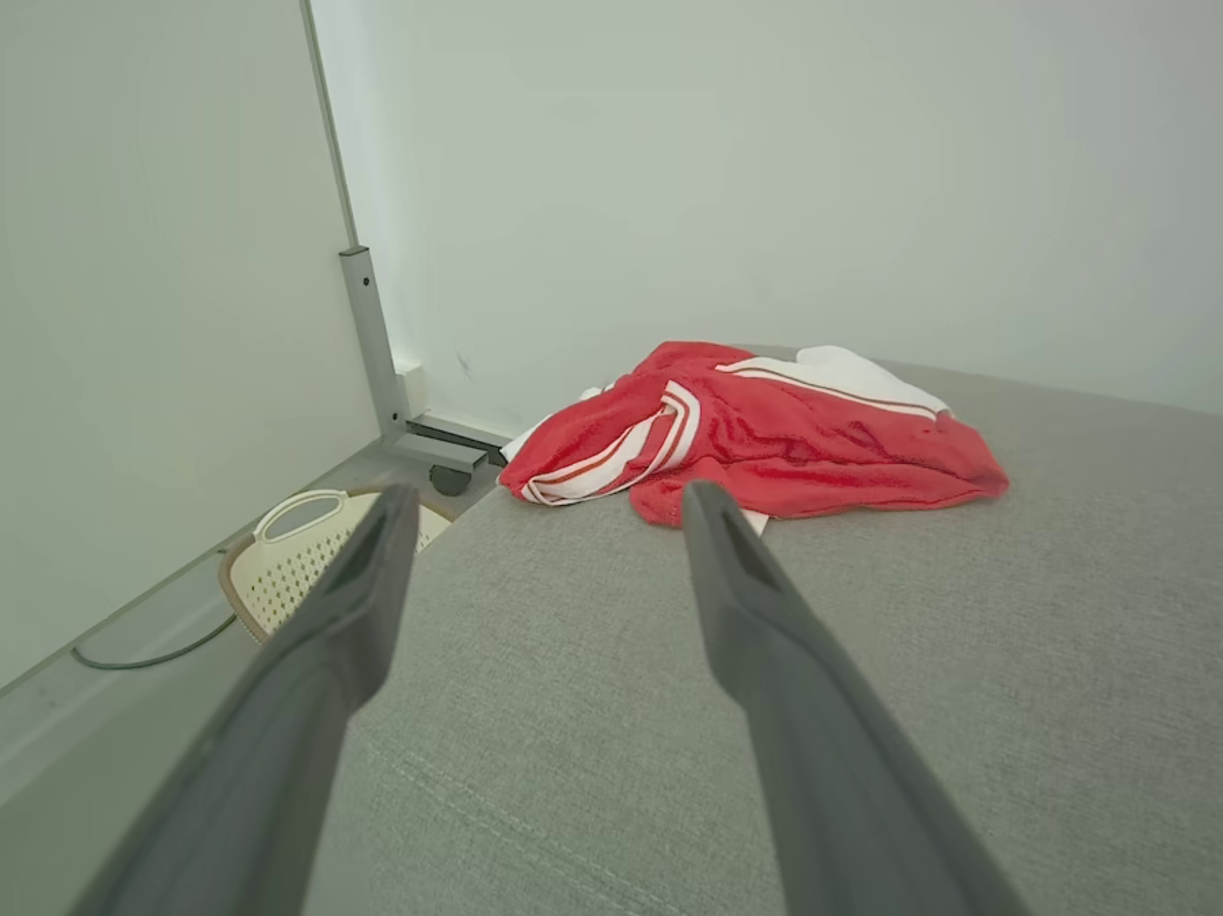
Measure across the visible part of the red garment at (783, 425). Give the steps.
True span ≈ 26.8 cm
Edge pixels: (522, 444), (951, 414)
Span in pixels = √((951 - 522)² + (444 - 414)²) = 430 px
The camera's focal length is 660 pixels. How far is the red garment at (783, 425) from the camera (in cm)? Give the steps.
Depth = focal length × true span / span in pixels = 660 × 26.8 / 430 = 41.1 cm
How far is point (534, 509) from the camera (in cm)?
41.7
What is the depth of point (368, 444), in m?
1.046
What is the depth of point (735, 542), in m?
0.093
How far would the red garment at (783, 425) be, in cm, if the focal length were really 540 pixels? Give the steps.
Depth = focal length × true span / span in pixels = 540 × 26.8 / 430 = 33.7 cm
